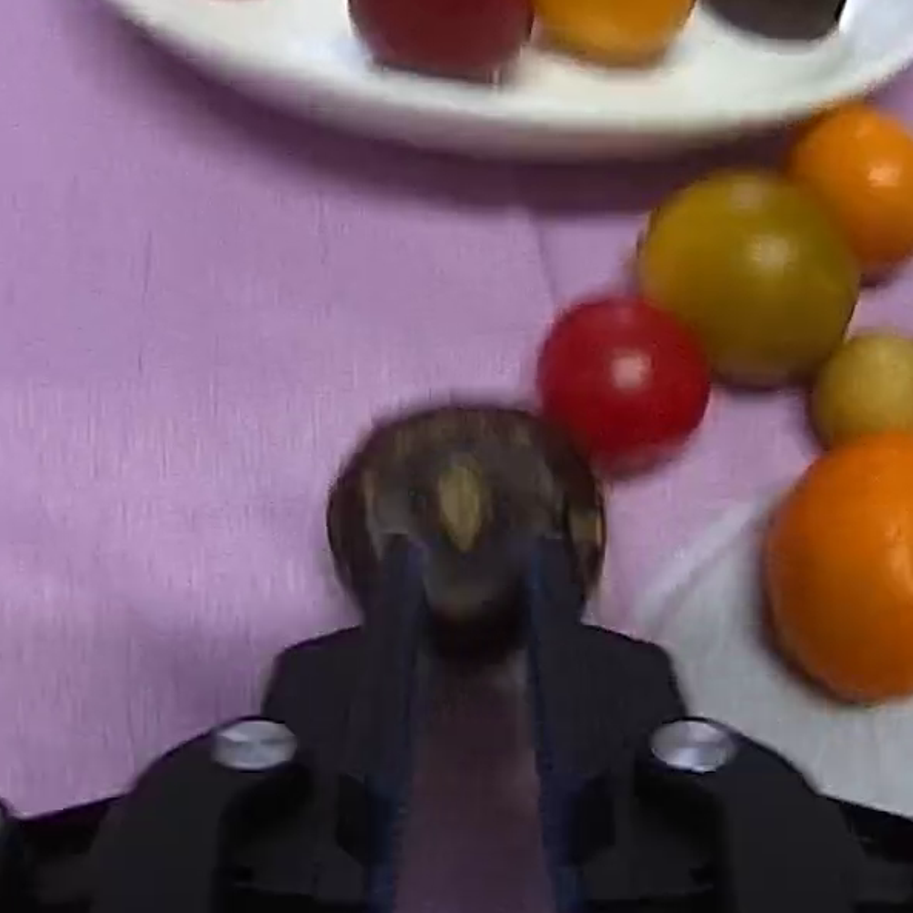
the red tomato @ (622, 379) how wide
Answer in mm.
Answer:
29 mm
